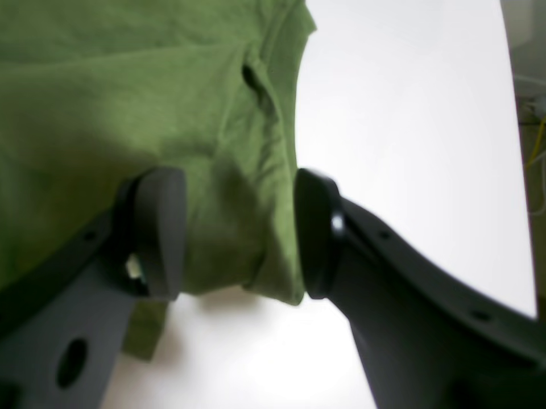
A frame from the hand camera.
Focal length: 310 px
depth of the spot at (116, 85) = 172 millimeters
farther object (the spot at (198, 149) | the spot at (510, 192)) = The spot at (510, 192)
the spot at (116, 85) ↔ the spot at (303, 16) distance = 127 millimeters
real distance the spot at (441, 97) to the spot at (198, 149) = 181 millimeters
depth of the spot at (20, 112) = 160 millimeters
